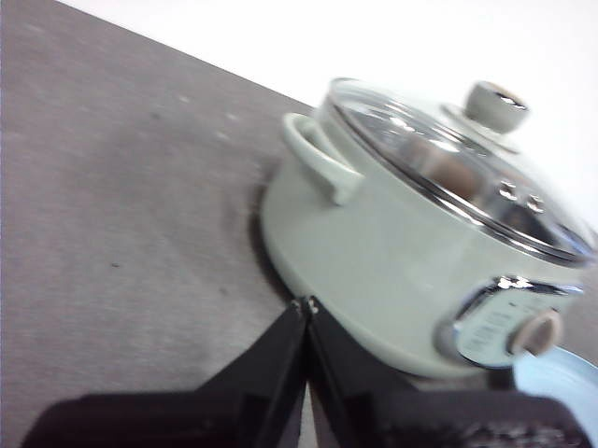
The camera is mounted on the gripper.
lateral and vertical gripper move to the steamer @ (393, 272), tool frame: right: 53 millimetres / down: 46 millimetres
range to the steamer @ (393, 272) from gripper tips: 137 millimetres
